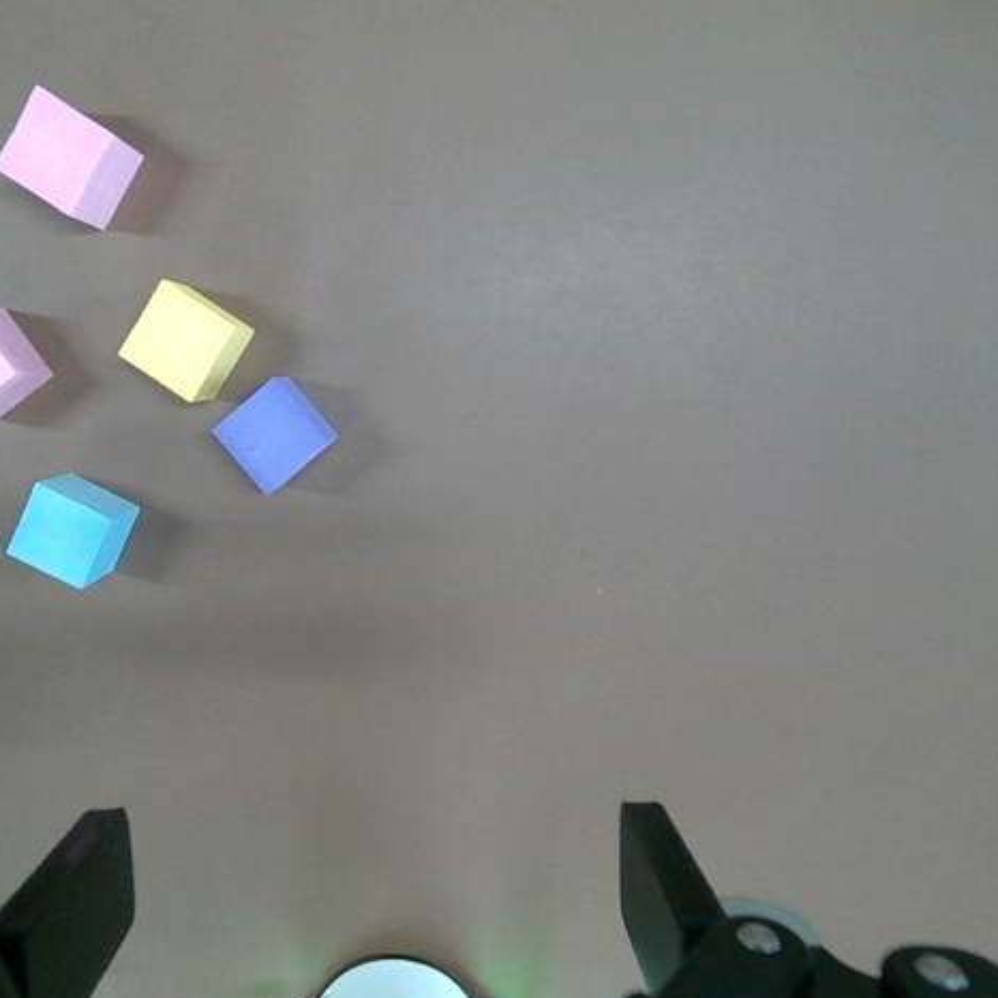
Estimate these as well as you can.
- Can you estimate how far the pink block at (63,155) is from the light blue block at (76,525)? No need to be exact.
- 25 centimetres.
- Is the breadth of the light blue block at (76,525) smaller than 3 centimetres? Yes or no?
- No.
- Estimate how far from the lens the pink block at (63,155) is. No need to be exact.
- 55 centimetres.
